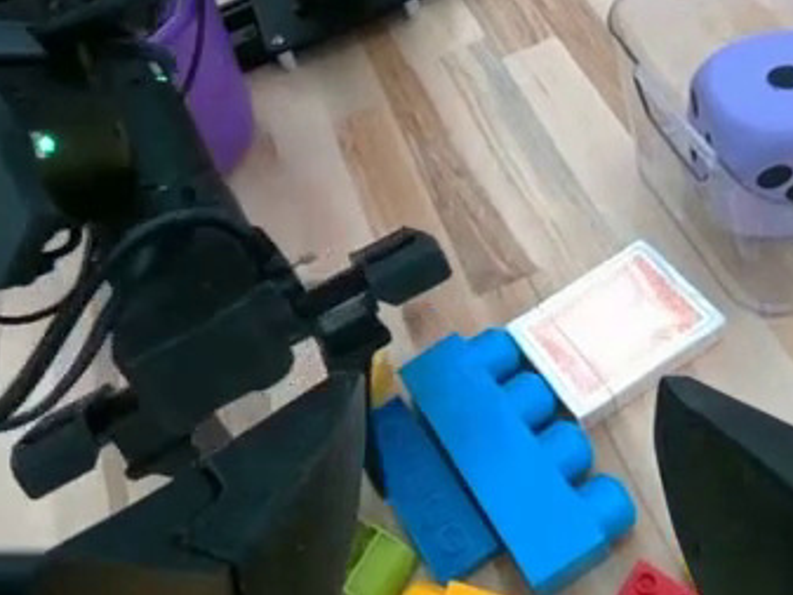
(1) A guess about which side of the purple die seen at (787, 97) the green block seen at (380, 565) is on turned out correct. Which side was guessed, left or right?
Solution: left
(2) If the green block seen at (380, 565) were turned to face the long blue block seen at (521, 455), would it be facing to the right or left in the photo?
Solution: right
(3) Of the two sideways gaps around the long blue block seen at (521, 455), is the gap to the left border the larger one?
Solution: yes
